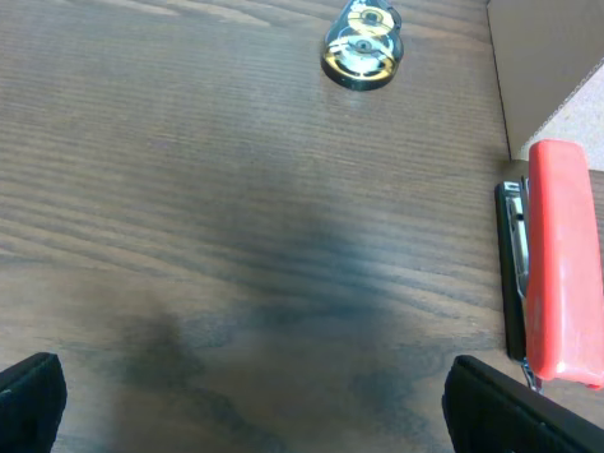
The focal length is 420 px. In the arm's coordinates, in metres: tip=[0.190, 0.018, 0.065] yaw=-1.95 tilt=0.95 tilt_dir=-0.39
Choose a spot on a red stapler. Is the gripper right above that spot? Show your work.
Red stapler: at (547, 218)
Going straight down, the gripper lands at: (243, 408)
Gap right in the picture ≈ 0.120 m
Gap up in the picture ≈ 0.068 m
Picture right, in the arm's axes = (cos(yaw), sin(yaw)) = (cos(-1.95), sin(-1.95)) = (-0.370, -0.929)
Picture up, in the arm's axes = (-sin(yaw), cos(yaw)) = (0.929, -0.370)
Move = gap right · picture right + gap up · picture up = 0.120 · (-0.370, -0.929) + 0.068 · (0.929, -0.370) = (0.019, -0.137) m
New position = tip + move = (0.190, 0.018) + (0.019, -0.137) = (0.209, -0.119) m
Distance to move = √(0.019² + (-0.137)²) = 0.138 m
Lined up (within 0.02 m)? 0.138 ≥ 0.02, so no
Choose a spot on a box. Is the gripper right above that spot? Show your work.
Box: at (575, 45)
Going straight down, the gripper lands at: (243, 408)
Gap right in the picture ≈ 0.144 m
Gap up in the picture ≈ 0.146 m
Picture right, in the arm's axes = (cos(yaw), sin(yaw)) = (cos(-1.95), sin(-1.95)) = (-0.370, -0.929)
Picture up, in the arm's axes = (-sin(yaw), cos(yaw)) = (0.929, -0.370)
Move = gap right · picture right + gap up · picture up = 0.144 · (-0.370, -0.929) + 0.146 · (0.929, -0.370) = (0.082, -0.188) m
New position = tip + move = (0.190, 0.018) + (0.082, -0.188) = (0.272, -0.170) m
Distance to move = √(0.082² + (-0.188)²) = 0.205 m
Lined up (within 0.02 m)? 0.205 ≥ 0.02, so no
